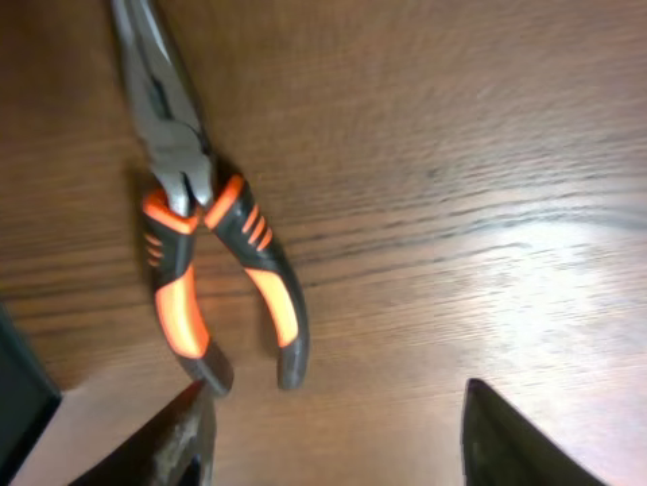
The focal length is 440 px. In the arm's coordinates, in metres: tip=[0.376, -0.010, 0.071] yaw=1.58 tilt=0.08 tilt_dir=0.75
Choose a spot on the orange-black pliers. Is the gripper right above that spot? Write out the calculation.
Orange-black pliers: at (200, 197)
Going straight down, the gripper lands at: (333, 234)
Offset right in the picture: about -0.043 m
Offset up in the picture: about 0.021 m
Picture right, in the arm's axes = (cos(yaw), sin(yaw)) = (cos(1.58), sin(1.58)) = (-0.009, 1.000)
Picture up, in the arm's axes = (-sin(yaw), cos(yaw)) = (-1.000, -0.009)
Move = offset right * picture right + offset up * picture up = -0.043 * (-0.009, 1.000) + 0.021 * (-1.000, -0.009) = (-0.021, -0.043) m
Goal = tip + move = (0.376, -0.010) + (-0.021, -0.043) = (0.355, -0.053) m
Length of the move = sqrt((-0.021)^2 + (-0.043)^2) = 0.048 m
Lined up (within 0.02 m)? 0.048 >= 0.02, so no
